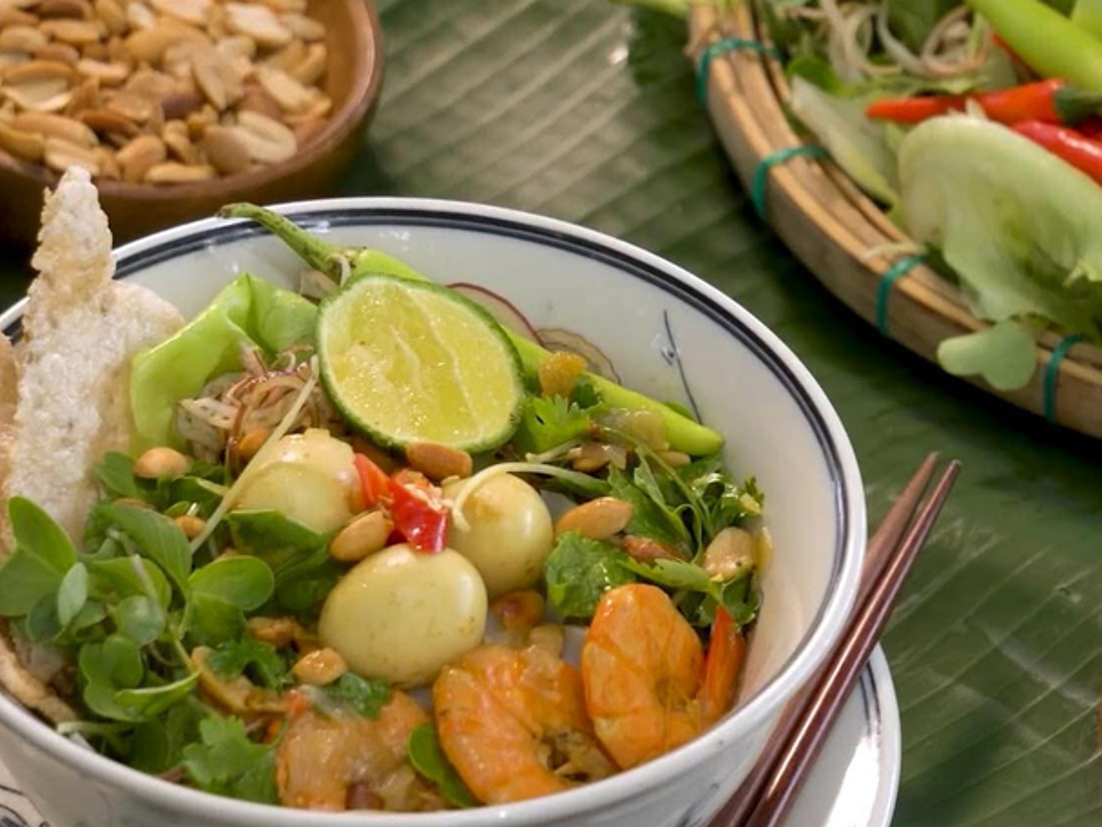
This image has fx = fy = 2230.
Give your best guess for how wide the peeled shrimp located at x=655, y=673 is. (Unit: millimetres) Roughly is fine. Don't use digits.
twenty-six millimetres
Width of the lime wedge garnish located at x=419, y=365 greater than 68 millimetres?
nope
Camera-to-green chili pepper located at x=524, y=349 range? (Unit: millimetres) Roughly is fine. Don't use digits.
four hundred twenty-four millimetres
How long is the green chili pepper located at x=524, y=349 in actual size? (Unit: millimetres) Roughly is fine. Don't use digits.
one hundred four millimetres
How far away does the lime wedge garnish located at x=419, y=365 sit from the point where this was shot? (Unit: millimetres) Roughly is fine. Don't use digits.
four hundred ten millimetres
